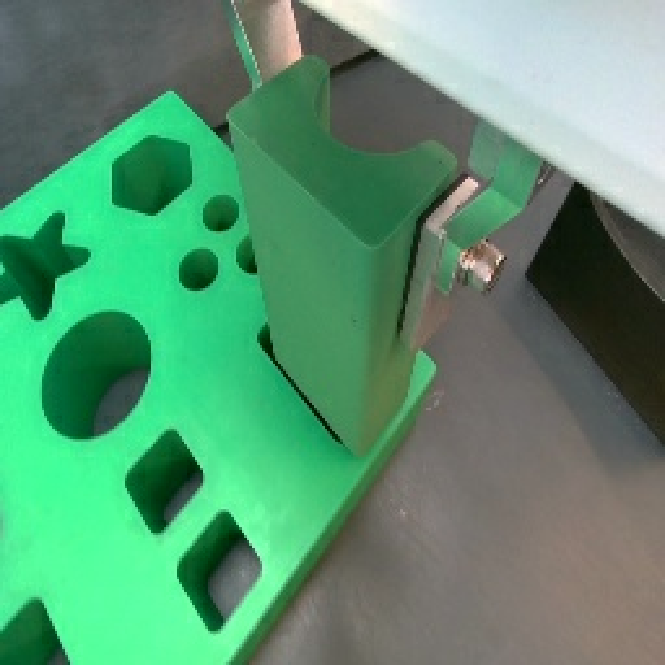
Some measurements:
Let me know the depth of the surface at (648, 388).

23.3 cm

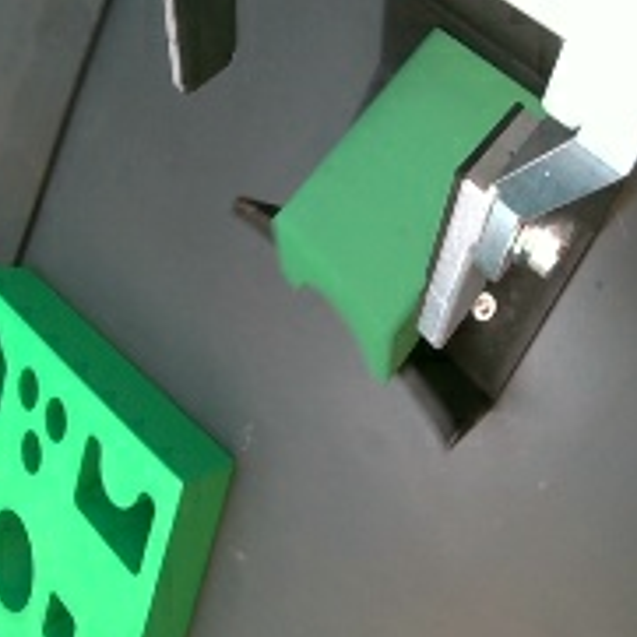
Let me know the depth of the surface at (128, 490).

31.3 cm

